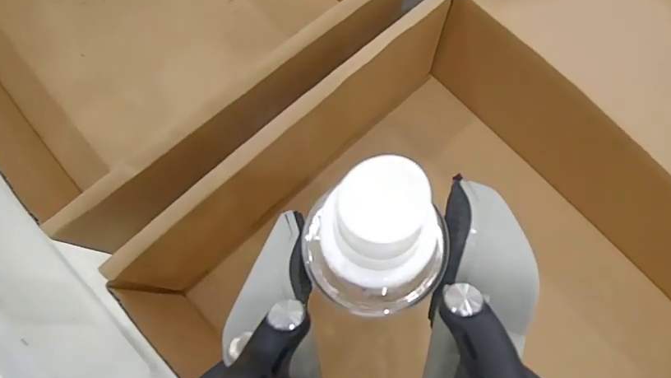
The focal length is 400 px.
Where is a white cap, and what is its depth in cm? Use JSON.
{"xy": [377, 219], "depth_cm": 8.8}
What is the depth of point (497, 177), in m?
0.245
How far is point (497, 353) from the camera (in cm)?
7.8
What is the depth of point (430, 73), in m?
0.257
